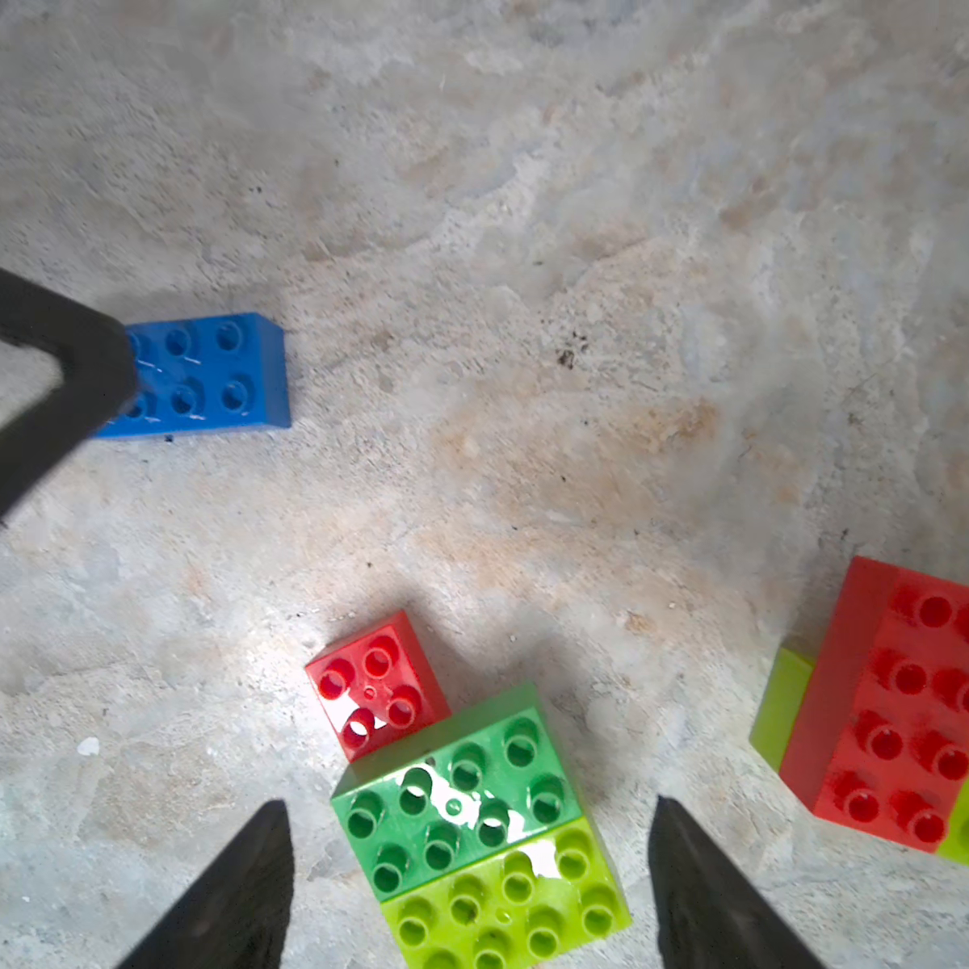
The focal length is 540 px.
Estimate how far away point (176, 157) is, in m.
0.187
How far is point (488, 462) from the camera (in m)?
0.183
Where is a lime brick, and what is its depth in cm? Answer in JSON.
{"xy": [532, 903], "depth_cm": 15.0}
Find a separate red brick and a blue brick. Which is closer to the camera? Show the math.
Separate red brick: pixel (920, 643), depth ≈ 13.6 cm
Blue brick: pixel (209, 365), depth ≈ 16.6 cm
Comparison: 13.6 < 16.6
Answer: separate red brick
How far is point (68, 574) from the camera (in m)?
0.201
